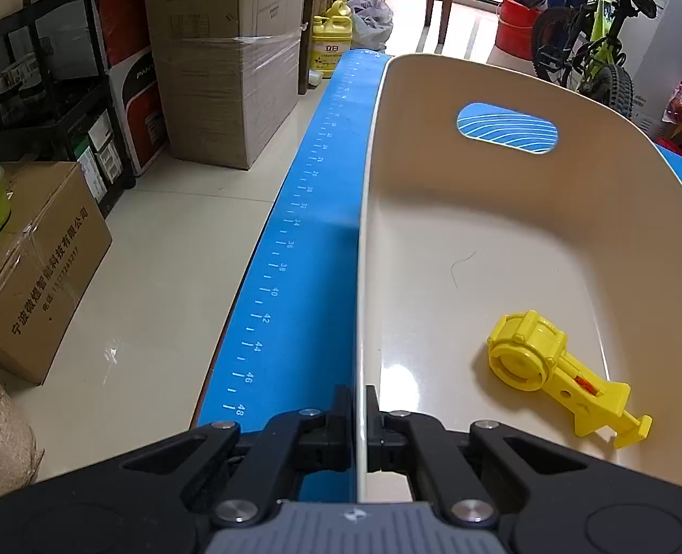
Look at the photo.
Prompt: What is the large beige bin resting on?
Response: It is resting on a blue mat.

Prompt: The beige bin @ 464,248 from point 253,304, distance? Don't use digits.
Response: Sixteen centimetres.

Prompt: Relative to the camera, is the yellow toy @ 555,377 nearer than the beige bin @ 464,248?
Response: Yes.

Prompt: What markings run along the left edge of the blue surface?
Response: White ruler-like marks with numbers run along it.

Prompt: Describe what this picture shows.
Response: A gripper with black fingers is at the side wall of a beige bin holding a yellow plastic object, in a room with cardboard boxes, a black rack and a bicycle in the background.

Prompt: Distance between point 406,143 and point 491,154 please
Don't use digits.
Response: Seven centimetres.

